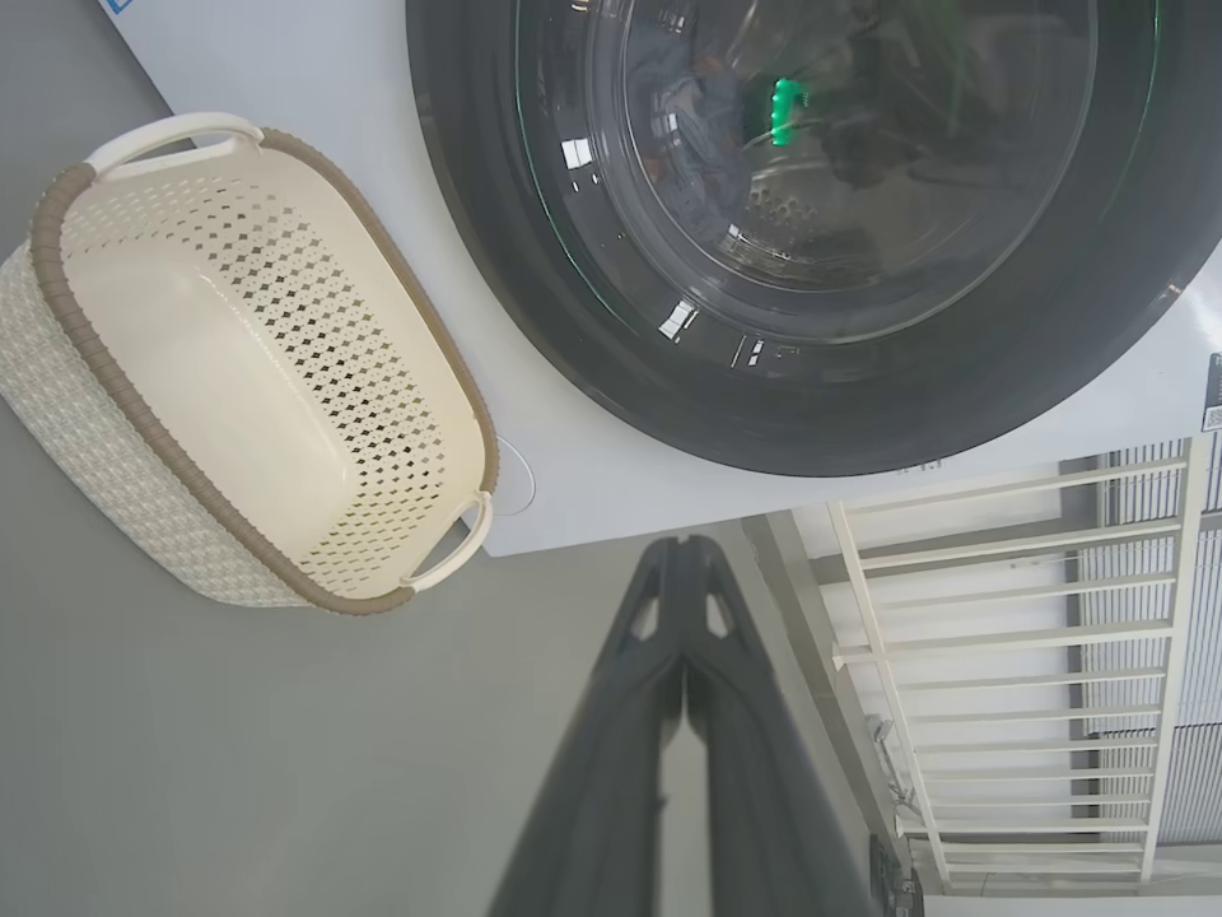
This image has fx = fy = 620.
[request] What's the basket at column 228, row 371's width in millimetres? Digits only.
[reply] 238
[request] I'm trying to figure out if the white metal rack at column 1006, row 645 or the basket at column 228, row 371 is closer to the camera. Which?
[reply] basket
